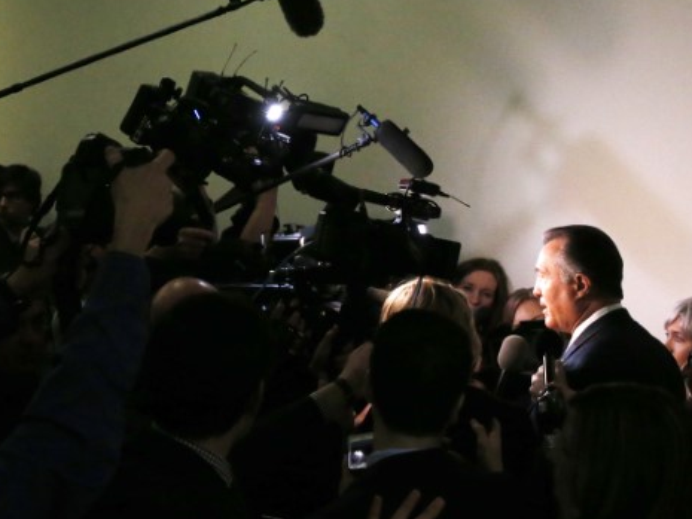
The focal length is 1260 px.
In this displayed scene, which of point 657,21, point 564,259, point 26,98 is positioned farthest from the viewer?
point 26,98

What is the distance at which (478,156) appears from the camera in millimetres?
4925

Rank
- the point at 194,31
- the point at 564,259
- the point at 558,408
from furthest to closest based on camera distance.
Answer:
the point at 194,31, the point at 564,259, the point at 558,408

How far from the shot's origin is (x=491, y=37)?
15.9ft

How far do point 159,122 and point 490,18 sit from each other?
264cm

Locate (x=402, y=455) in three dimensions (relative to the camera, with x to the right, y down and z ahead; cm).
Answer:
(8, 28, 179)

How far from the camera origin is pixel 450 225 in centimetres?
503

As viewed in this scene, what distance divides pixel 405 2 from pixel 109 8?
2256mm

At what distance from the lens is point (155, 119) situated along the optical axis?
2506 mm

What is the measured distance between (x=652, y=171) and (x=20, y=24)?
15.0 ft

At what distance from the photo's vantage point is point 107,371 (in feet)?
4.62

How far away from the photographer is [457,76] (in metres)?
4.98

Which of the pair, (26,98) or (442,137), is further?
(26,98)

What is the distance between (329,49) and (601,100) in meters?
1.44

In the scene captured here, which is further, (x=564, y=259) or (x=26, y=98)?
(x=26, y=98)

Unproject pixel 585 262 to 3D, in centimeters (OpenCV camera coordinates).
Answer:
(63, 1, 337)

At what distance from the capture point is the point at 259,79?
19.1 ft

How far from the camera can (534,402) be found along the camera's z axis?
2635 millimetres

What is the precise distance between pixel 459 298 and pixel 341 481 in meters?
0.69

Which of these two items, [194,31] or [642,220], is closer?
[642,220]

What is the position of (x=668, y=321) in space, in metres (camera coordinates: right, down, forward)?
(0.97, 0.19, 3.85)

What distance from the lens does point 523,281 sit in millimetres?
4760

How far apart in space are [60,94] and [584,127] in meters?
3.72
